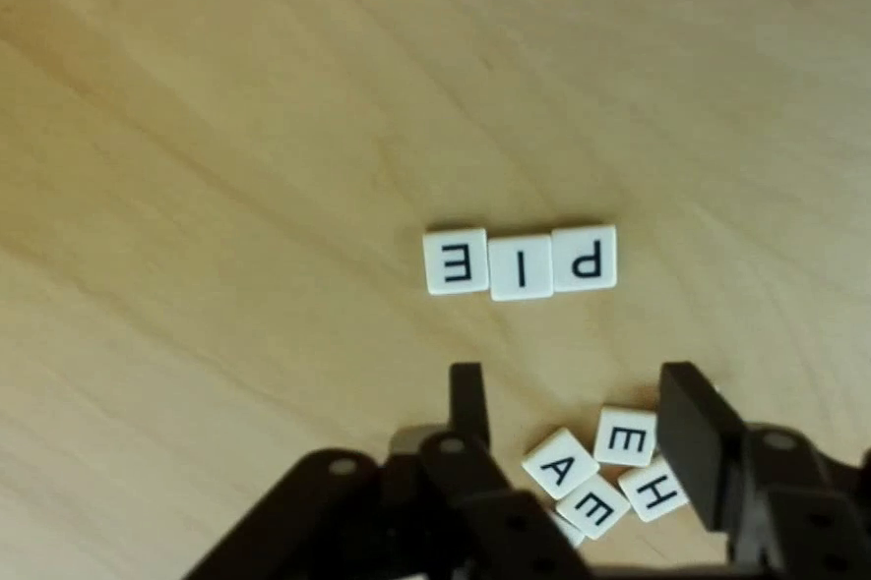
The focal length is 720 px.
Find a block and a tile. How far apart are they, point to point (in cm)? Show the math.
Block: at (561, 464), depth ~ 23.5 cm
Tile: at (522, 279), depth ~ 21.4 cm
Difference in the image plane ~ 6.1 cm
Depth difference = 23.5 - 21.4 = 2.1 cm
Straight-line distance = sqrt(difference in the image plane**2 + depth difference**2) = sqrt(6.1**2 + 2.1**2) = 6.5 cm
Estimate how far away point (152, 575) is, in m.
0.26
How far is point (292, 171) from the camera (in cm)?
20.9
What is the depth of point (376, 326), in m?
0.22
